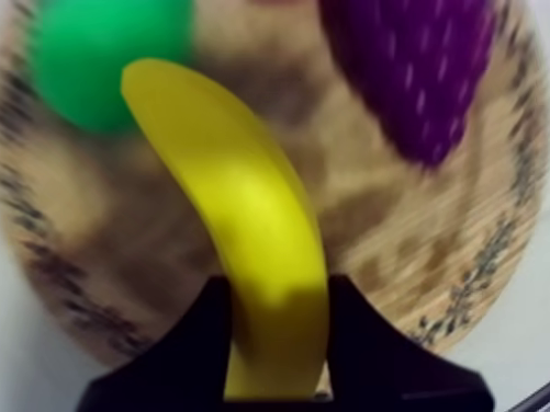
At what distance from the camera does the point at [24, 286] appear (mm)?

around 219 mm

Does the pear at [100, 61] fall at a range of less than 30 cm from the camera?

yes

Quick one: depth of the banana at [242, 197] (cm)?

around 11 cm

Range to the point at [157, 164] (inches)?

around 8 in

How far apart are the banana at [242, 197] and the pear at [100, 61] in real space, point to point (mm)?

around 90 mm

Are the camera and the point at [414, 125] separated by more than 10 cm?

yes

